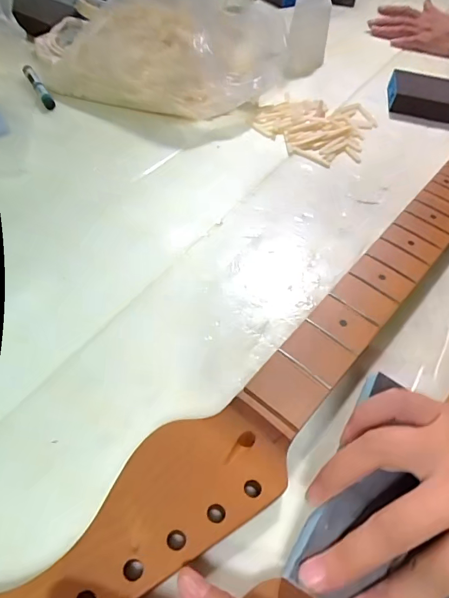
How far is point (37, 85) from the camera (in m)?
0.486
